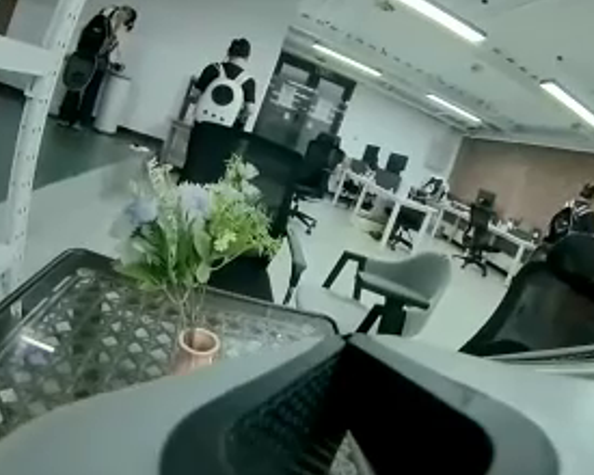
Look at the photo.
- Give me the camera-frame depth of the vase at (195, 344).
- 0.38 m.
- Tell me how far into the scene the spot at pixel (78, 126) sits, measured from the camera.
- 3.18 m.
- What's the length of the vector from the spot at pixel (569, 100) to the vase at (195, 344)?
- 4.04 m.
